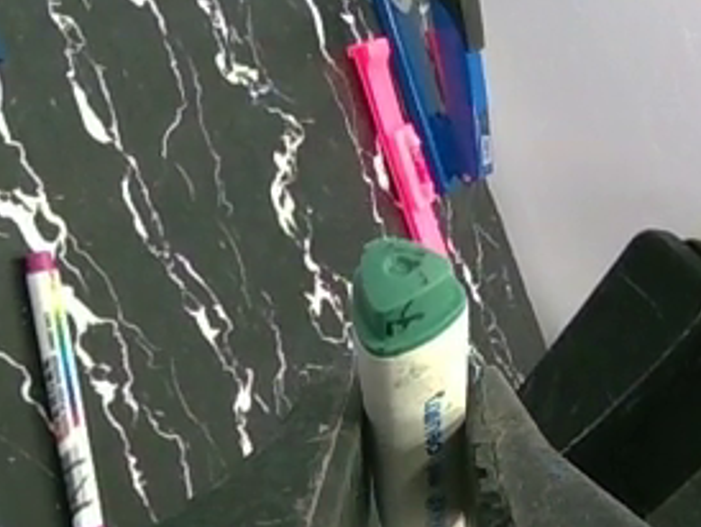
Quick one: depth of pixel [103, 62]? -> Around 422 mm.
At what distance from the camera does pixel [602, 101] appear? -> Around 711 mm.
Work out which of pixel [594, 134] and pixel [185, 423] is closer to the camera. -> Pixel [185, 423].
